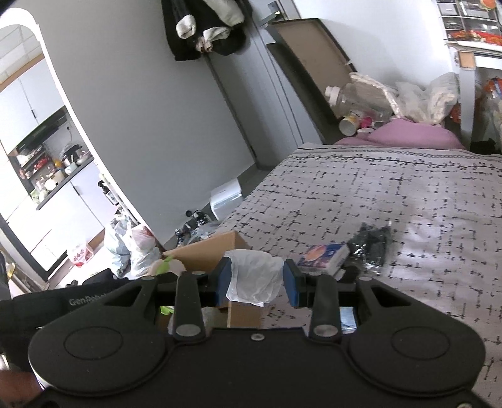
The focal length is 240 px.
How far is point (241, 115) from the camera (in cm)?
155.6
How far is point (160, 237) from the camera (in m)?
1.383
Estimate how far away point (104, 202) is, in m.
2.094
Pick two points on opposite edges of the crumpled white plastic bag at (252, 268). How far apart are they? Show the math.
Physical size ≈ 3.4 cm
Edges: (251, 304), (254, 250)
Size in the image = √((254 - 251)² + (304 - 250)²) = 54 px
